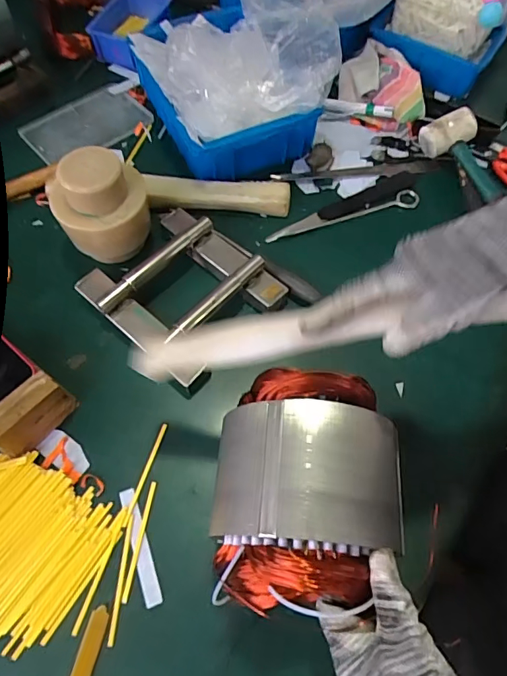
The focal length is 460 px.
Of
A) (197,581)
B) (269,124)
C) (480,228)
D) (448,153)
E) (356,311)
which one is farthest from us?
(448,153)

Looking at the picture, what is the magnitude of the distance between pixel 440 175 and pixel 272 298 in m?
0.345

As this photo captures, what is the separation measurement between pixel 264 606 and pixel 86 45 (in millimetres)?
857

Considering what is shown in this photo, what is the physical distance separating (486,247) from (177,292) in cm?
38.1

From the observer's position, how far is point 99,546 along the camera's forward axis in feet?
1.468

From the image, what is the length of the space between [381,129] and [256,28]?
0.235 metres

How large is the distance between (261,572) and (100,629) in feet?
0.643

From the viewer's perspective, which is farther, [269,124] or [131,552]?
[269,124]

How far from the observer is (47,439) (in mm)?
493

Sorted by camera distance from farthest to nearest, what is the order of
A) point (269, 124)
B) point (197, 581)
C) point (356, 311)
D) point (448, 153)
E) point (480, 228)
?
1. point (448, 153)
2. point (269, 124)
3. point (197, 581)
4. point (356, 311)
5. point (480, 228)

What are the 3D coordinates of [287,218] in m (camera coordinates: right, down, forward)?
(0.047, -0.165, 0.635)

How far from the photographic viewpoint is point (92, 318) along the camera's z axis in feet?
1.828

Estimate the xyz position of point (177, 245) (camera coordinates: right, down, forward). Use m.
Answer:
(-0.094, -0.114, 0.565)

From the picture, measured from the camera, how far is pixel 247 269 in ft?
1.817

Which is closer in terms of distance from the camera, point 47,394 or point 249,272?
point 47,394

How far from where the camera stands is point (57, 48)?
2.576 feet

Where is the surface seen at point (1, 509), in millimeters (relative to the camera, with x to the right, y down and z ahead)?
(-247, 168, 451)

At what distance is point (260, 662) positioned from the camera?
407 millimetres

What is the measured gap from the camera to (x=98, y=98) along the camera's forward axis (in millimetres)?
719

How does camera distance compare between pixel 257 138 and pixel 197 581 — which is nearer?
pixel 197 581

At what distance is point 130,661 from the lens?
1.328 feet

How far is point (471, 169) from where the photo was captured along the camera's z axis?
0.657 metres

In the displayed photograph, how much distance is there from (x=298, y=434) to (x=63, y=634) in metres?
0.291
